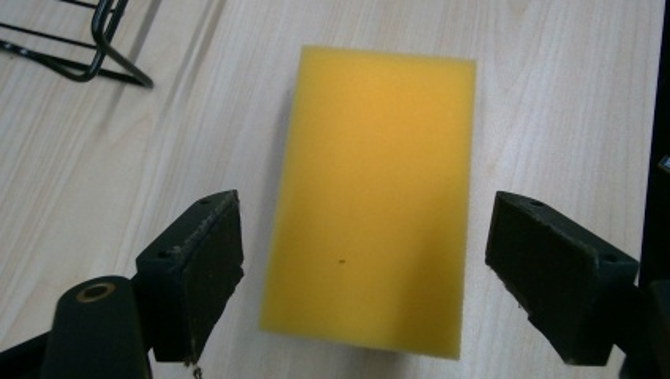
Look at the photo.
Input: Is the width of the sponge at x=376, y=196 above 10 centimetres? Write 1 for yes and 0 for no.
Output: 0
Input: From end to end, how long is the sponge at x=376, y=196 (centimeters)? Roughly is fine.
Output: Taking its longest dimension, the sponge at x=376, y=196 measures about 11 centimetres.
